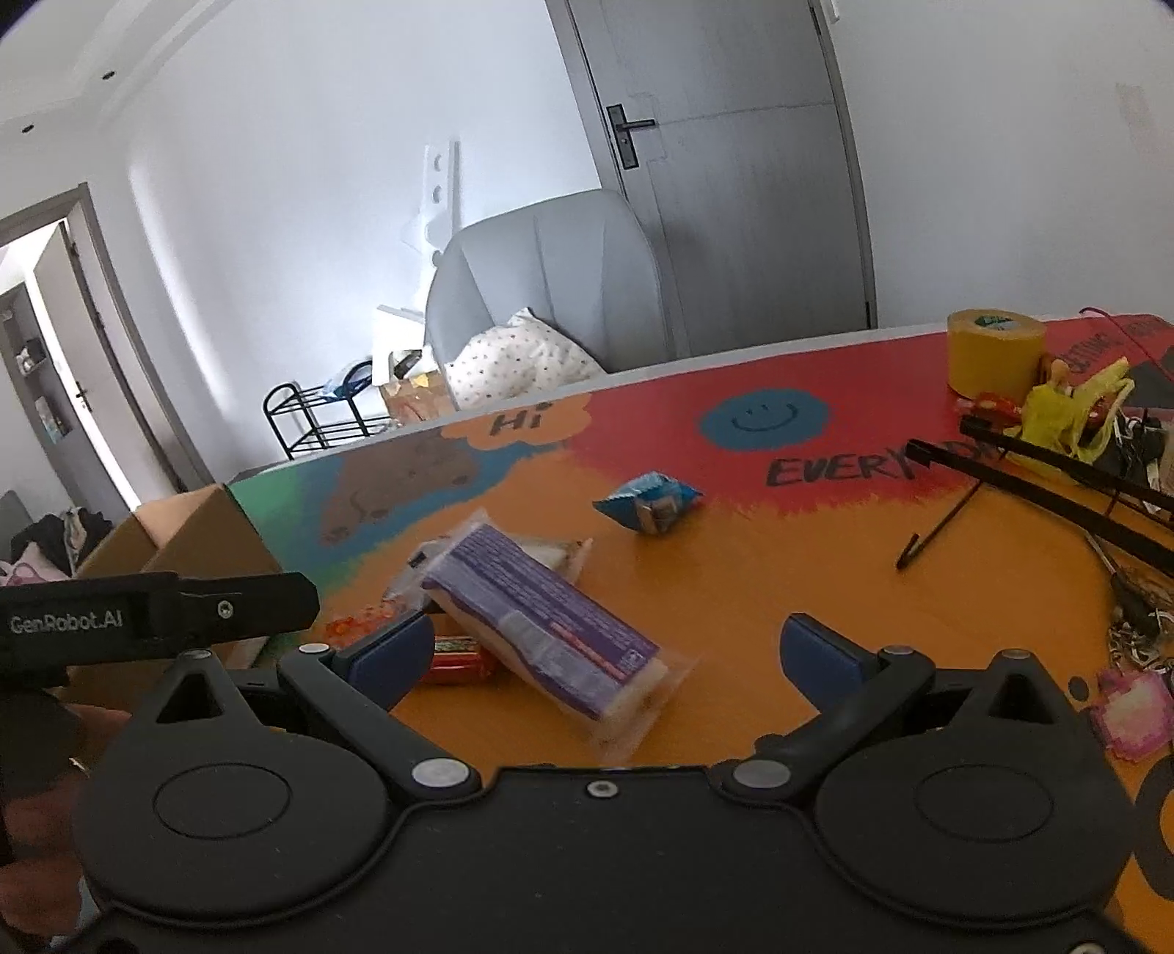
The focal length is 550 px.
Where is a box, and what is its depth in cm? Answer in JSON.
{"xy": [197, 534], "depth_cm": 26.7}
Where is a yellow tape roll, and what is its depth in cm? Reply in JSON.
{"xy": [996, 349], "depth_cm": 29.8}
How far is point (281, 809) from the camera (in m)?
0.043
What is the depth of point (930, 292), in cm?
125.7
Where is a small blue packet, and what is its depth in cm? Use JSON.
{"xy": [650, 501], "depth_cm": 28.7}
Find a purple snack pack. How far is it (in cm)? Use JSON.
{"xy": [577, 650], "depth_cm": 21.1}
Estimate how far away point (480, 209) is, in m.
1.781
